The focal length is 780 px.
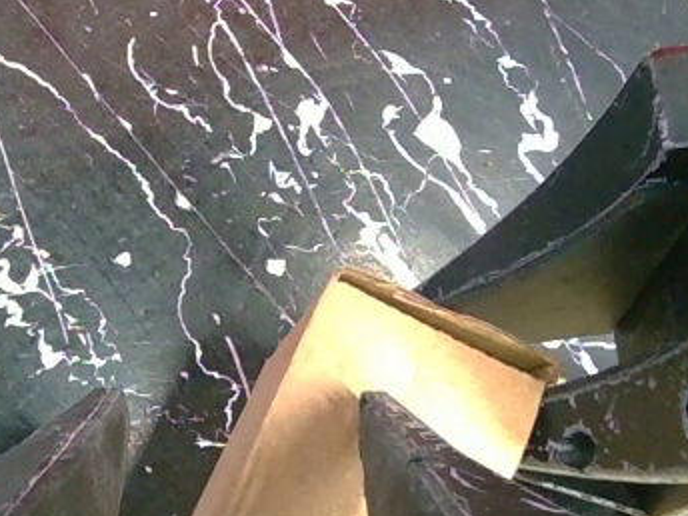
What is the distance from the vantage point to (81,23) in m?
0.25

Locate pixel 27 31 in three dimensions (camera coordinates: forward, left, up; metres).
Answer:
(0.240, 0.100, 0.072)

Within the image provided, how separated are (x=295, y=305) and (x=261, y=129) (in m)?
0.06

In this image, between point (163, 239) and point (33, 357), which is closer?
point (33, 357)

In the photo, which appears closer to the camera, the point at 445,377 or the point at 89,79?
the point at 445,377

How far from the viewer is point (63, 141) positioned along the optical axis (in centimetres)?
23.5

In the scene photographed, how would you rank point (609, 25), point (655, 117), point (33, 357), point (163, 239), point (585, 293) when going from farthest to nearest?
point (609, 25) > point (163, 239) > point (33, 357) > point (585, 293) > point (655, 117)

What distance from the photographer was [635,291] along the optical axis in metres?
0.19

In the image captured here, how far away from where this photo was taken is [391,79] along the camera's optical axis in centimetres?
28.6

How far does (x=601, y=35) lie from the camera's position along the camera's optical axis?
328 mm

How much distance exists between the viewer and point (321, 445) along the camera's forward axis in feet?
0.49

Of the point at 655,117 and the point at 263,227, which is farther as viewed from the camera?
the point at 263,227

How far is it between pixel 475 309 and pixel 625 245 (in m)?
0.04

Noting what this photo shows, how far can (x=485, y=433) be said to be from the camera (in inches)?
6.21

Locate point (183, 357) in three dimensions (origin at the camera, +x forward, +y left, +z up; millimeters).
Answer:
(232, 49, -30)

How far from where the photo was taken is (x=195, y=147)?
0.823ft

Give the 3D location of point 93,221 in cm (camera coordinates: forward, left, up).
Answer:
(23.2, 7.7, 1.1)

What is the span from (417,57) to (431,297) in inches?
5.03

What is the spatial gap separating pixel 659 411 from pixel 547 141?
18.2cm

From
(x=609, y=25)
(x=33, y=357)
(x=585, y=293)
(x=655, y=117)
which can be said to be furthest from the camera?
(x=609, y=25)

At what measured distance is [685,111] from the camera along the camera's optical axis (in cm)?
14.1

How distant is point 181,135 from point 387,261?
80 mm

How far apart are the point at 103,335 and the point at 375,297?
0.327 ft
